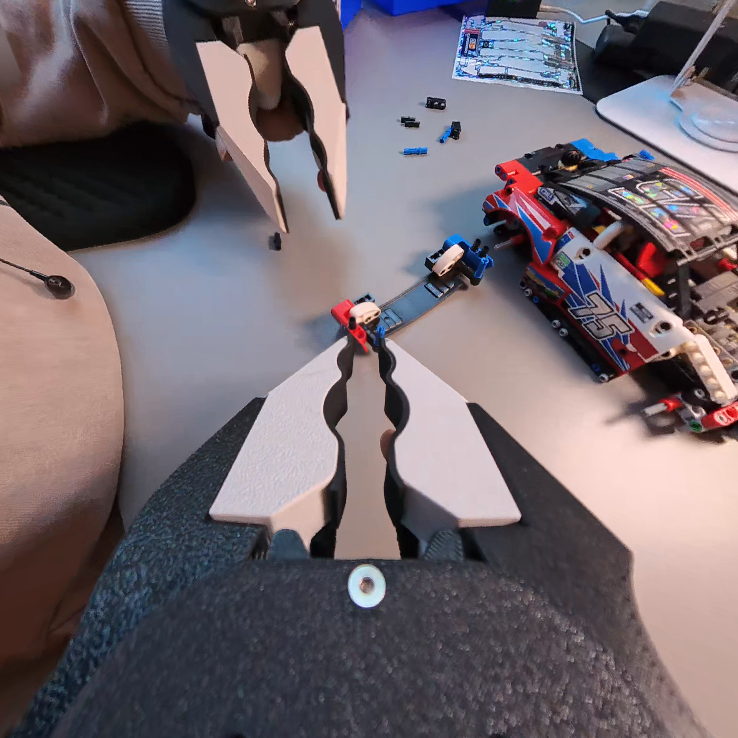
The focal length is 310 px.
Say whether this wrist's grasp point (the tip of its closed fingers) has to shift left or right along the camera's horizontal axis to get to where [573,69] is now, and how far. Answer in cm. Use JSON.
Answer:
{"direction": "right", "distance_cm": 27.0}

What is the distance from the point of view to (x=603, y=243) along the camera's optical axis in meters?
0.196

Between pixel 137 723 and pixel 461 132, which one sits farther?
pixel 461 132

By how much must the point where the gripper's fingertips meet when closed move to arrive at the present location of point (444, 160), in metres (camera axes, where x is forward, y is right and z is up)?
(0.163, 0.077, 0.198)

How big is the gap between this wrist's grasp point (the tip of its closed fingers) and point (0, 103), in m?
0.365

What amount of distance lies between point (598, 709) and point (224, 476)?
7.2 cm

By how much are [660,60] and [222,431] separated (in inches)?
25.77

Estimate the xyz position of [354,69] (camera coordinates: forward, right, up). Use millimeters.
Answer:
(396, -19, 383)

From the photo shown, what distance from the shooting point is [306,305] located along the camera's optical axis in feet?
0.769

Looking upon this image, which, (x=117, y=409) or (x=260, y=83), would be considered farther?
(x=260, y=83)

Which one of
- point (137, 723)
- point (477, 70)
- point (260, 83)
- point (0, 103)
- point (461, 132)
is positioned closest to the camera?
point (137, 723)

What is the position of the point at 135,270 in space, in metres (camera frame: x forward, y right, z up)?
(0.245, -0.185, 0.078)

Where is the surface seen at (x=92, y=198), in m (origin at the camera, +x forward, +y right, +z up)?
(0.250, -0.223, 0.138)

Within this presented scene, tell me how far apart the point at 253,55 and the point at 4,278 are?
19.9 centimetres

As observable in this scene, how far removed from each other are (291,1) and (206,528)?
264 mm

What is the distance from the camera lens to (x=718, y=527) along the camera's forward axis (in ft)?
0.568

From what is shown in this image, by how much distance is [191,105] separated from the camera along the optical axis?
0.268 meters

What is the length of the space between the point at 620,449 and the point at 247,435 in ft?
0.720

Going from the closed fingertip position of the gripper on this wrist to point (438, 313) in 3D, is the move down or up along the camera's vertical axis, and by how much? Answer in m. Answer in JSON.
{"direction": "up", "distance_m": 0.028}

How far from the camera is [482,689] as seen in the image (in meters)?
0.040

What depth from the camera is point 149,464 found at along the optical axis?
182mm

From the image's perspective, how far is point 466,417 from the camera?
0.291 feet

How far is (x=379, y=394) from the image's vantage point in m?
0.204

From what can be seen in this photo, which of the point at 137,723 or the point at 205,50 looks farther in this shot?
the point at 205,50

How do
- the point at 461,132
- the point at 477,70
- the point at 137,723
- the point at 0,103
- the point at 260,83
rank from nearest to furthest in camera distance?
the point at 137,723 → the point at 260,83 → the point at 0,103 → the point at 461,132 → the point at 477,70

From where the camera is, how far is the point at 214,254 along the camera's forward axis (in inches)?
10.02

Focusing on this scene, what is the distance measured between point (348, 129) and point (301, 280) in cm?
21.8
